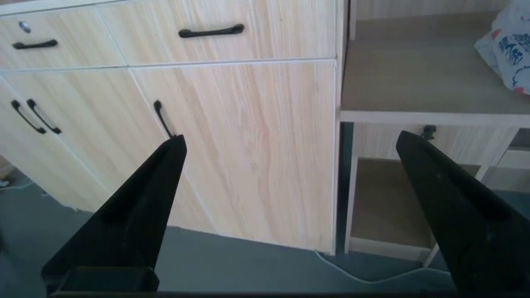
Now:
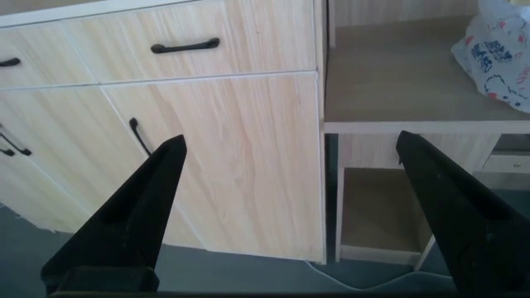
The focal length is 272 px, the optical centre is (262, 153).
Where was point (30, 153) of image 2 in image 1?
[59, 132]
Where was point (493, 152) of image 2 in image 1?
[510, 147]
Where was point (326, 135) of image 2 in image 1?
[342, 123]
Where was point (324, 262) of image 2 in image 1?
[332, 253]
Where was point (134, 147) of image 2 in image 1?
[156, 130]
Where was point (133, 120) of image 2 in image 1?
[157, 102]
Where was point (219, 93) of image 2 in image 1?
[240, 79]
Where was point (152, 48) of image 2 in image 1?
[180, 32]
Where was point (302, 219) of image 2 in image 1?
[314, 208]
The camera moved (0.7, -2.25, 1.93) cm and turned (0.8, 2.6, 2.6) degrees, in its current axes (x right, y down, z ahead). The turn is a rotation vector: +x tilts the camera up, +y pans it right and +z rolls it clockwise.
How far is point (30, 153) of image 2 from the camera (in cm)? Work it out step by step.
Same point in image 1: (59, 132)
Lens distortion: small
With the camera's turn undone = (59, 132) rotated by (-0.8, -2.6, -2.6) degrees = (39, 145)
Shift in x = 39 - 30 = 9 px, too small to triangulate
Depth by eye: about 68.6 cm
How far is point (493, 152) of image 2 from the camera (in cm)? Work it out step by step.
Same point in image 1: (510, 147)
Lens distortion: too large to triangulate
Depth by eye: about 50.4 cm
